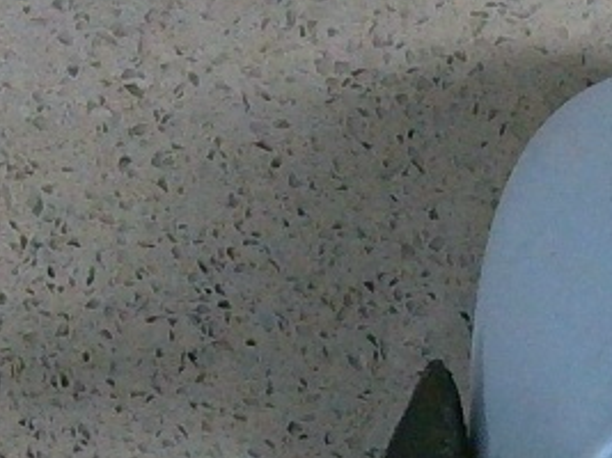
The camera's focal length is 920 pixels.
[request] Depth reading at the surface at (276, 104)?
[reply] roughly 7 inches
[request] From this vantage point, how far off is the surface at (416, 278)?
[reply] roughly 7 inches
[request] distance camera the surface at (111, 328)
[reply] roughly 7 inches
